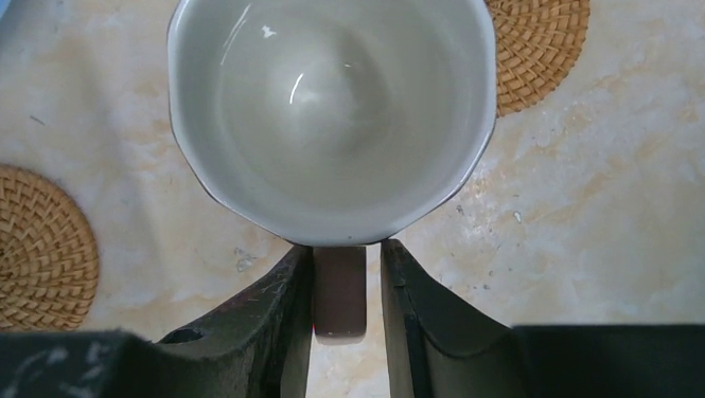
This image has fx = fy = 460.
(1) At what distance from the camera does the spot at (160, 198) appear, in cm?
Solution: Maybe 22.4 cm.
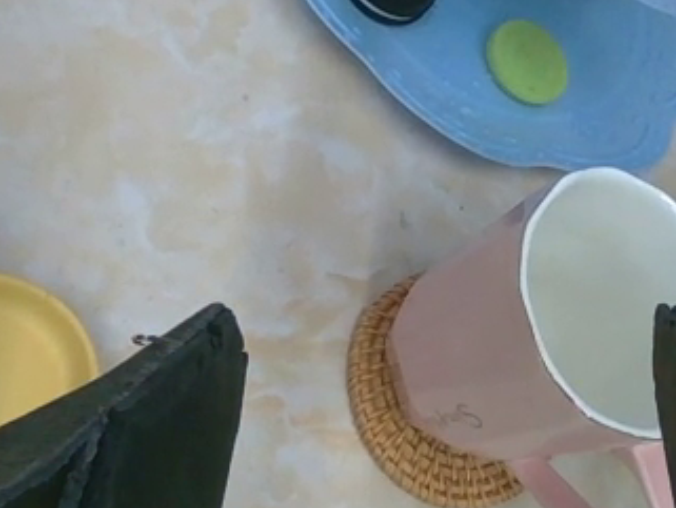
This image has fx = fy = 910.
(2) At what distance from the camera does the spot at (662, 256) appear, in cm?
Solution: Maybe 29.3 cm.
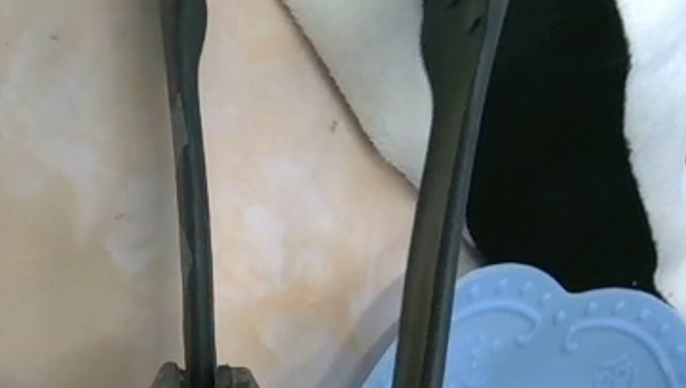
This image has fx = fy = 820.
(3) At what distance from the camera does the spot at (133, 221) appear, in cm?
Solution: Maybe 17.2 cm.
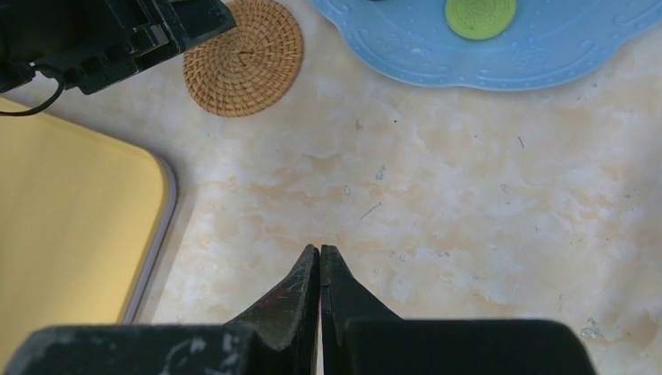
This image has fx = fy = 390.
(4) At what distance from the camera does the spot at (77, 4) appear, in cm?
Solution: Maybe 17.6 cm.
